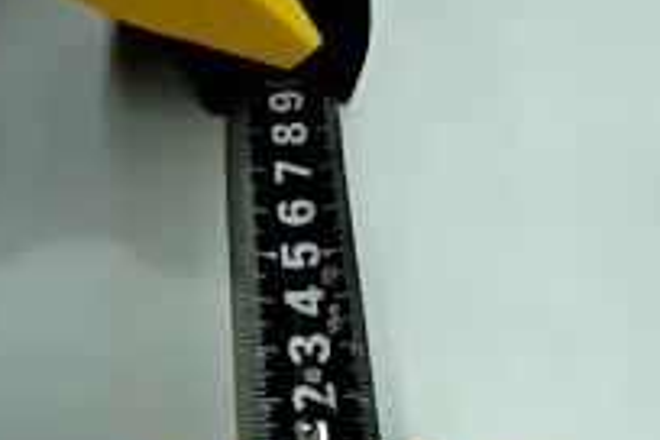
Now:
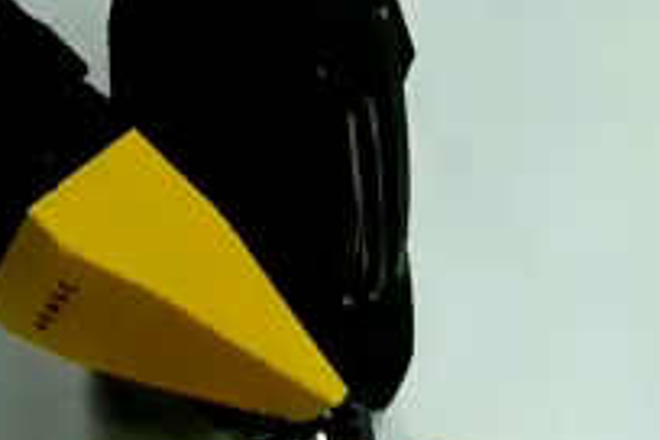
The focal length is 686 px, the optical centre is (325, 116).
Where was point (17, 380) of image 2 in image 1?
[35, 106]
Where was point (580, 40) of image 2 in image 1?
out of view
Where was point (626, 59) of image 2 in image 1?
out of view
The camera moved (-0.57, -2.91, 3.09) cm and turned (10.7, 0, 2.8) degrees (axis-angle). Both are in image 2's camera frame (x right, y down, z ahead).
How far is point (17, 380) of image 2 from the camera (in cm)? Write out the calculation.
In image 1: (35, 106)
Lens distortion: too large to triangulate
Depth by eye ≈ 14.4 cm
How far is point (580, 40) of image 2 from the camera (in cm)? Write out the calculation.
In image 1: out of view, so can't triangulate
Depth by eye ≈ 20.9 cm
